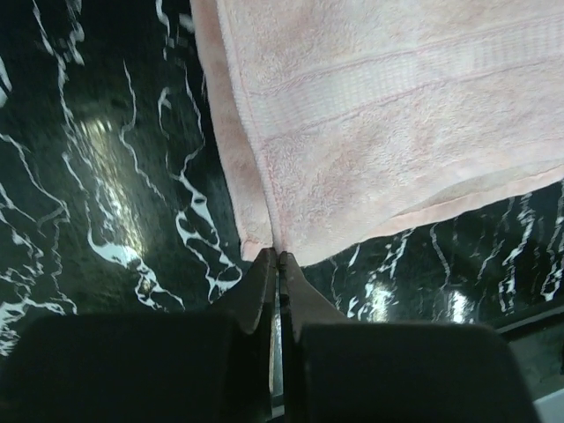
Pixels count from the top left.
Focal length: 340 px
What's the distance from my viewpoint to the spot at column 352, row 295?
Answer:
29.6 cm
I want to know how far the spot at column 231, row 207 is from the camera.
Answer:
23.7 cm
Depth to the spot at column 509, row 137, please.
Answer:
24.1 cm
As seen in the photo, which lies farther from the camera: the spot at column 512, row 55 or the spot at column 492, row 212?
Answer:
the spot at column 492, row 212
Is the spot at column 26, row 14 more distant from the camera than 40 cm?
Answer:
no
